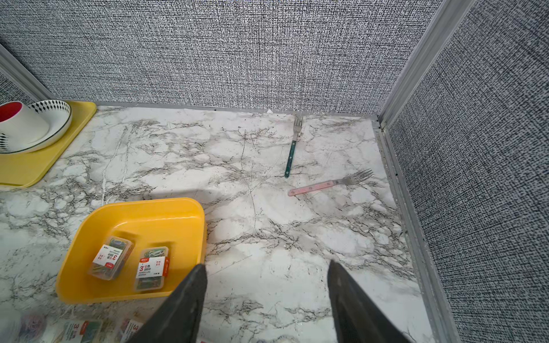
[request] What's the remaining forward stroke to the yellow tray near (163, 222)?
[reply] approx. 10.9 in
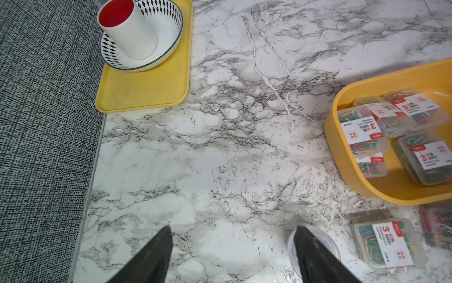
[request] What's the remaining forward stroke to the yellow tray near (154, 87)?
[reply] approx. 12.0 in
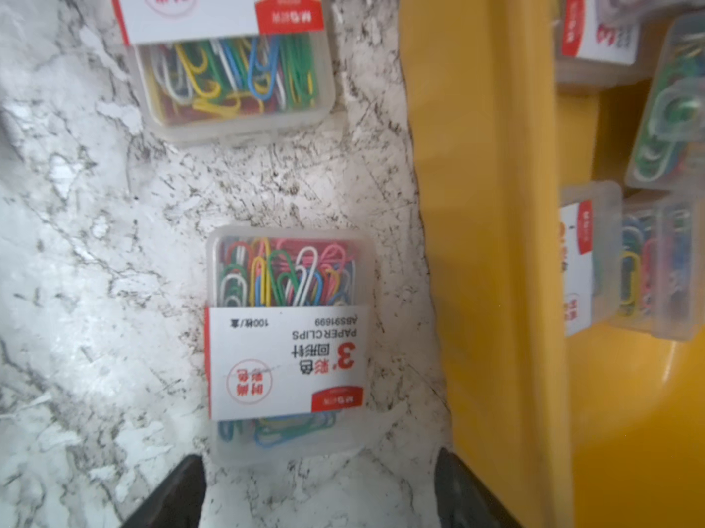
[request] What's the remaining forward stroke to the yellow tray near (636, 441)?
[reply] approx. 2.3 in
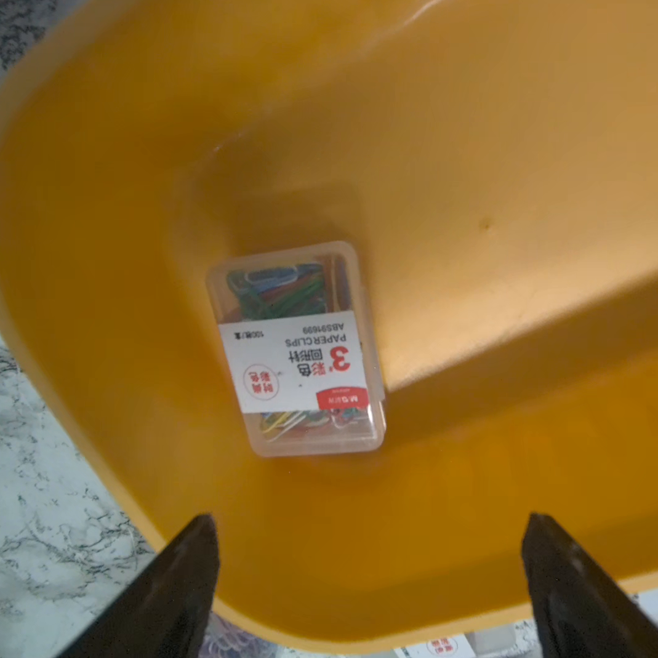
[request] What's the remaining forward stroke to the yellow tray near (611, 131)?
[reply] approx. 2.7 in
